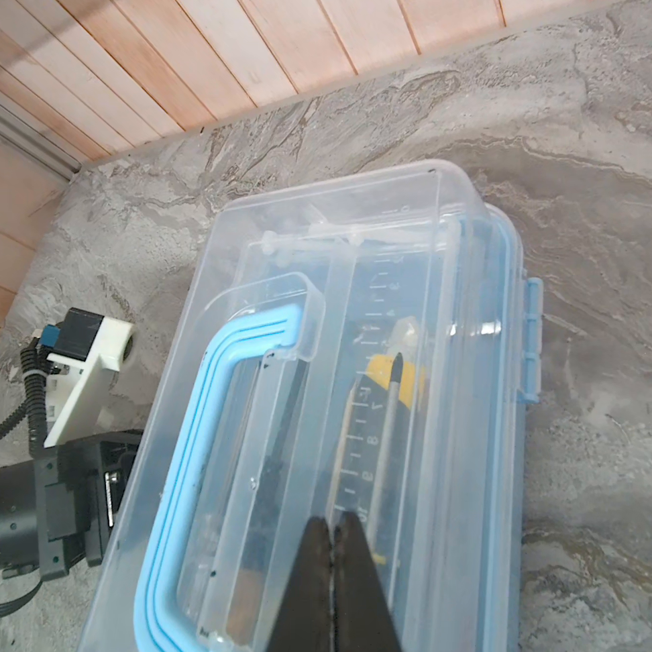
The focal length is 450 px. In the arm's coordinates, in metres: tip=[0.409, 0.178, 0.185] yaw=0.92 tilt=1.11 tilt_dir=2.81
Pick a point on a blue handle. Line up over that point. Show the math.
Blue handle: pixel (232, 348)
Spot straight below the gripper: (507, 561)
Error right in the picture ≈ -0.071 m
Error up in the picture ≈ 0.074 m
Picture right, in the arm's axes = (cos(yaw), sin(yaw)) = (cos(0.92), sin(0.92)) = (0.606, 0.796)
Picture up, in the arm's axes = (-sin(yaw), cos(yaw)) = (-0.796, 0.606)
Move = error right × picture right + error up × picture up = -0.071 × (0.606, 0.796) + 0.074 × (-0.796, 0.606) = (-0.102, -0.012) m
Goal = tip + move = (0.409, 0.178) + (-0.102, -0.012) = (0.307, 0.166) m
Length of the move = √((-0.102)² + (-0.012)²) = 0.103 m
Lined up already (within 0.02 m)? 0.103 ≥ 0.02, so no
